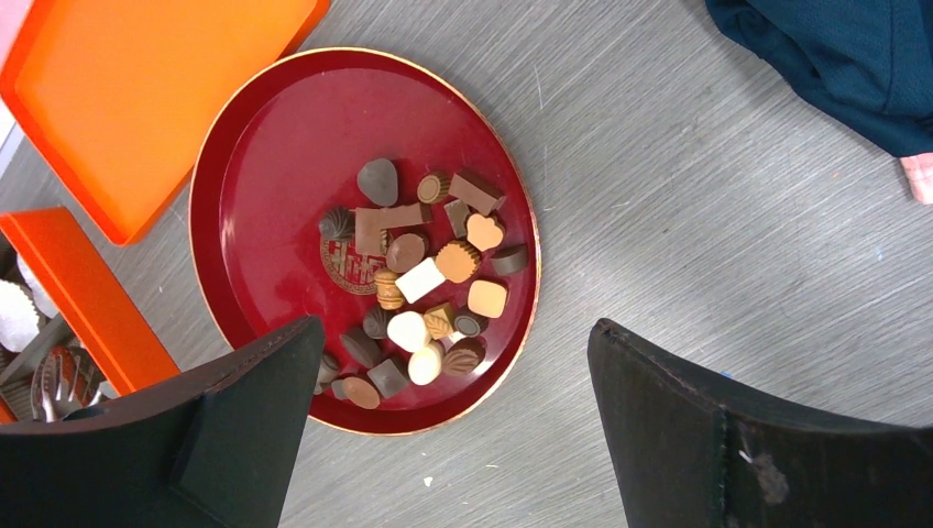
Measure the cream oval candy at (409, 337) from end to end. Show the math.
Real size: about 3.1 cm
Edges: (400, 313), (415, 351)
Apparent size = sqrt((415 - 400)^2 + (351 - 313)^2) = 41 px
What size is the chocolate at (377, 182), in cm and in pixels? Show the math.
Real size: about 3.2 cm
Edges: (377, 160), (377, 205)
Apparent size = 205 - 160 = 45 px
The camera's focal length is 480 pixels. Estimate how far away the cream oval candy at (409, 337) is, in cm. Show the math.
Depth = focal length * real size / apparent size = 480 * 3.1 / 41 = 36.3 cm
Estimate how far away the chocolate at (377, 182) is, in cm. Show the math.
Depth = focal length * real size / apparent size = 480 * 3.2 / 45 = 34.1 cm
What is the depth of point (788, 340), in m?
0.306
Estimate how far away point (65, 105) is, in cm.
44.8
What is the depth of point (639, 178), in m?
0.311
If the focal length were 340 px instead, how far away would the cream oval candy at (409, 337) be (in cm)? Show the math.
Depth = focal length * real size / apparent size = 340 * 3.1 / 41 = 25.7 cm
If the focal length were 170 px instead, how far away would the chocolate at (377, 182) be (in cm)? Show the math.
Depth = focal length * real size / apparent size = 170 * 3.2 / 45 = 12.1 cm
